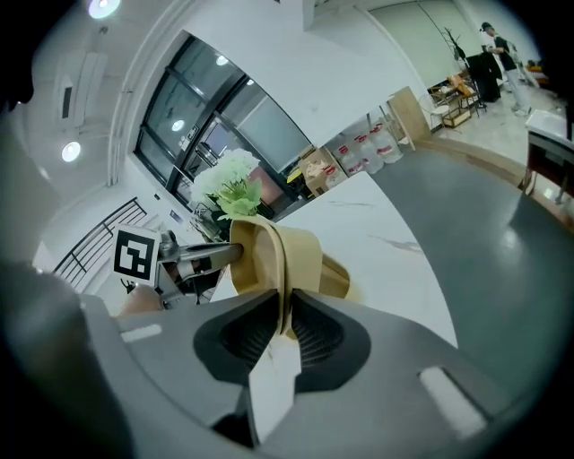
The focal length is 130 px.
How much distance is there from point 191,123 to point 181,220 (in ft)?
8.545

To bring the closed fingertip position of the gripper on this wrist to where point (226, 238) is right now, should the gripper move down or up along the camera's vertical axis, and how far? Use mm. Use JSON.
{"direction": "down", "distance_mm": 350}

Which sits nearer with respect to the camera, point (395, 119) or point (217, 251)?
point (217, 251)

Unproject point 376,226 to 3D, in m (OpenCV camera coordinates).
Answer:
(0.158, 0.005, 0.215)

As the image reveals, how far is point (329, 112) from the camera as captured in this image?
174.7cm

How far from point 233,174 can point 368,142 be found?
195.4 cm

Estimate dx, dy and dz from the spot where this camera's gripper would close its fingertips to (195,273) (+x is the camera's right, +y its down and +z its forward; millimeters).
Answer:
(-124, 18, 58)

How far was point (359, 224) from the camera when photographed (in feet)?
0.816

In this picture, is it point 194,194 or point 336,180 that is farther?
point 336,180

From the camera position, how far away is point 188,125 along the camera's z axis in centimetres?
226.5

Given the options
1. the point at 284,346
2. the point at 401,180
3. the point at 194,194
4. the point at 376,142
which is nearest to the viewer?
the point at 284,346

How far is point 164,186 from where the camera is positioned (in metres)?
3.093

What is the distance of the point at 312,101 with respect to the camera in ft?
5.554

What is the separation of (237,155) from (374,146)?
6.351 ft

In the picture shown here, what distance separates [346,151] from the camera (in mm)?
1632

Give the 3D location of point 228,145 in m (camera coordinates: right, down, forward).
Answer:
(-1.238, -1.642, 2.496)

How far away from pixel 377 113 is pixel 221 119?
2.742 meters

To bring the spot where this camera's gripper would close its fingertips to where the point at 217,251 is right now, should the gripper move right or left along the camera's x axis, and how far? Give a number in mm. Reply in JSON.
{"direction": "left", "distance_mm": 94}

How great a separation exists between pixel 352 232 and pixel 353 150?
6.064 feet

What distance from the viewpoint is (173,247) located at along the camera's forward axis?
160mm

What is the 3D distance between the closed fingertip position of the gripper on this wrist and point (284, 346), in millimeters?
151

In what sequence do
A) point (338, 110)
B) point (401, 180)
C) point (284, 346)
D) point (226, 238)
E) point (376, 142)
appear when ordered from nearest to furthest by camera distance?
1. point (284, 346)
2. point (401, 180)
3. point (376, 142)
4. point (338, 110)
5. point (226, 238)

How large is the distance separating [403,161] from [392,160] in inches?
5.81

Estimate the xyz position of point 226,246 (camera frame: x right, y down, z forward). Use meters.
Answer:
(-0.092, 0.036, 0.195)

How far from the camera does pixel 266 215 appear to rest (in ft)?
10.992

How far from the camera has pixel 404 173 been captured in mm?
1210

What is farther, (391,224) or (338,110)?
(338,110)
